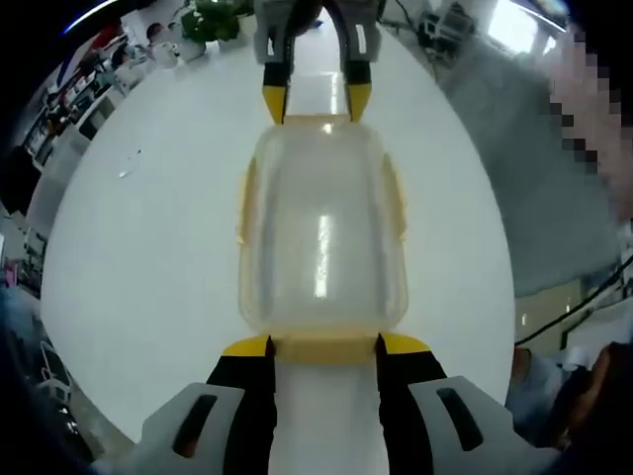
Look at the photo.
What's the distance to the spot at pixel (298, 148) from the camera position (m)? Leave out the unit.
0.203
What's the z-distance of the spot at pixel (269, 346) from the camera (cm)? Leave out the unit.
9.5
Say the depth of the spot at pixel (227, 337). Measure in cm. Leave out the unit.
16.1
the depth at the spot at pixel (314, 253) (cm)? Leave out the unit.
17.0
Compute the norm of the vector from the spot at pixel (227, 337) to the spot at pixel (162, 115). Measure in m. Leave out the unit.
0.475
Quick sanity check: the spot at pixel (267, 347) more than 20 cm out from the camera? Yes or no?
No
